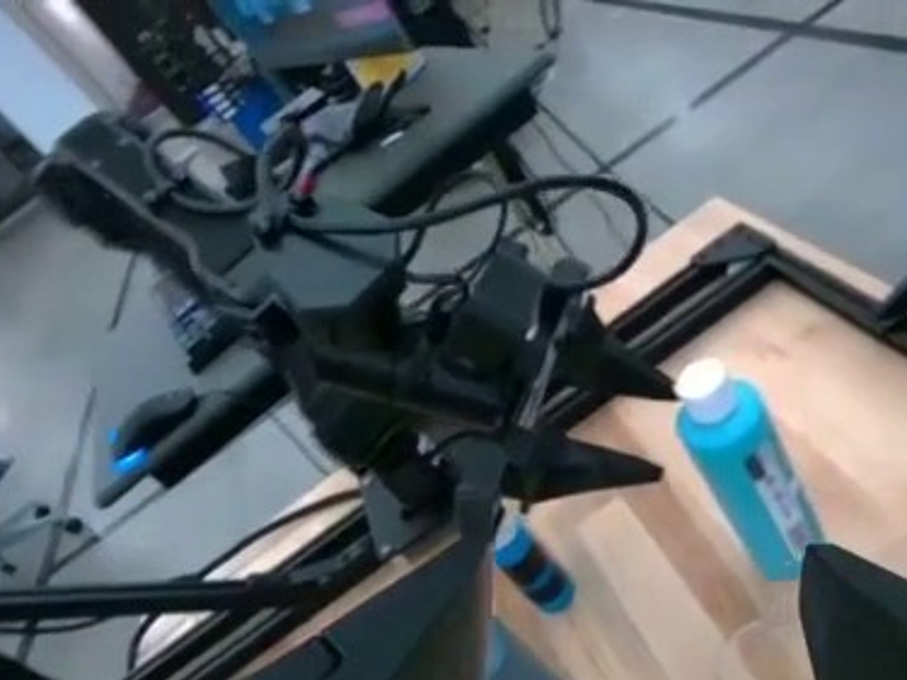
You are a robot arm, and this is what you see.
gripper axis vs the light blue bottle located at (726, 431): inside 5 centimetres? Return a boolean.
false
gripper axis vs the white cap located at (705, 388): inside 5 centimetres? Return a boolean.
false
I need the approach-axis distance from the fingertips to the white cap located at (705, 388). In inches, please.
11.8 inches
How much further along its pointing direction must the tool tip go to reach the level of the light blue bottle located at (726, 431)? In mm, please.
296 millimetres
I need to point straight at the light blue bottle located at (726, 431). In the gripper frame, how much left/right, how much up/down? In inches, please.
right 2.8 inches, down 3.4 inches
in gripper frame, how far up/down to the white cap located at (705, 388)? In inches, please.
down 2.5 inches
